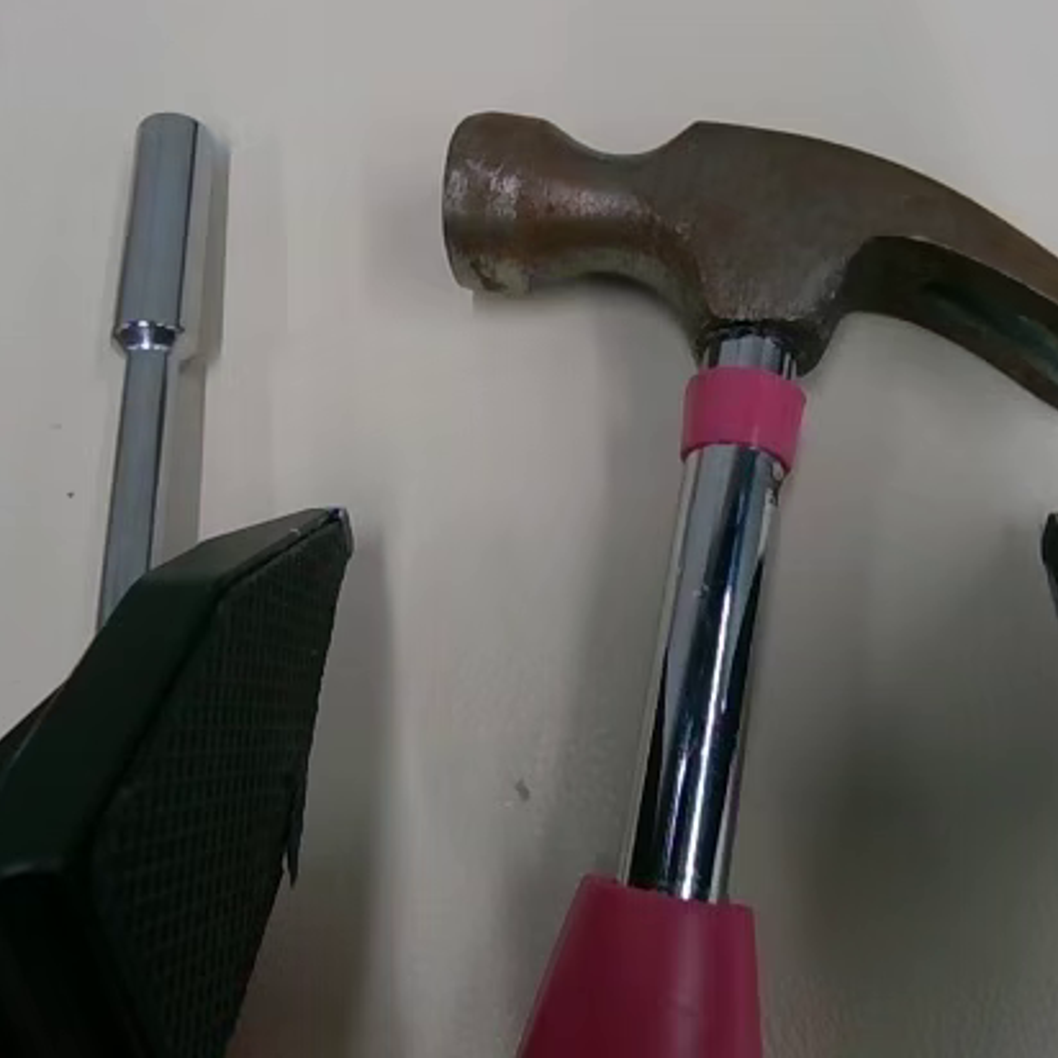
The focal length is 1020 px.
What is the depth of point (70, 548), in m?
0.112
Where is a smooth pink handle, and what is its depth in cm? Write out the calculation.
Pixel: (653, 974)
Edges: (550, 966), (756, 966)
Size in the image = 756 - 550 = 206 px
Actual size ≈ 1.7 cm
Depth = focal length * actual size / size in the image = 1020 * 1.7 / 206 = 8.4 cm
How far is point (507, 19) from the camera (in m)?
0.140
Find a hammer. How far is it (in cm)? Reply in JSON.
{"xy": [766, 234], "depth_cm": 10.5}
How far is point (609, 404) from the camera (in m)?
0.115
